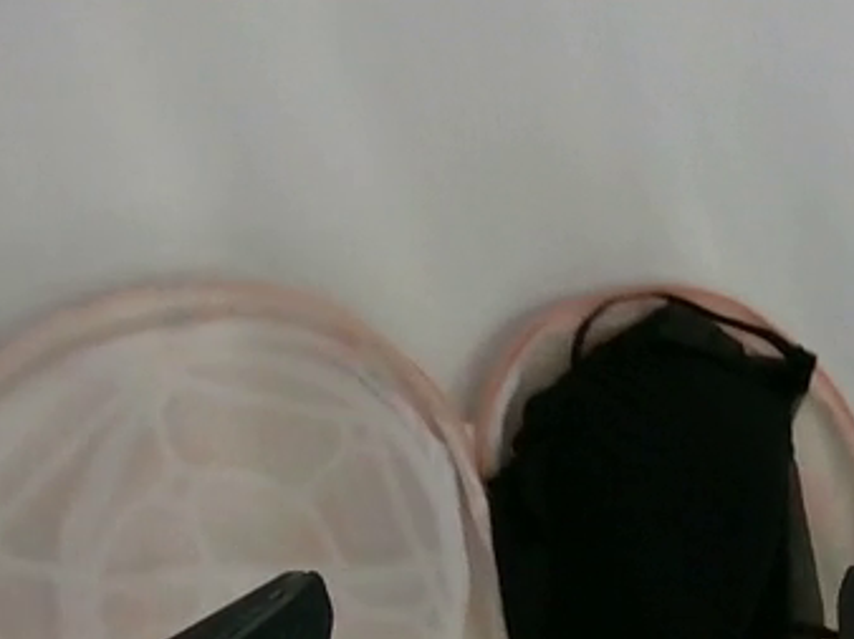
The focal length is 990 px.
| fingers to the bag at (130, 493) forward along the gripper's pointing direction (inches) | 3.5 |
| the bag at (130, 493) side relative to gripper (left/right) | left |
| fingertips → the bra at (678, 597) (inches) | 8.0 |
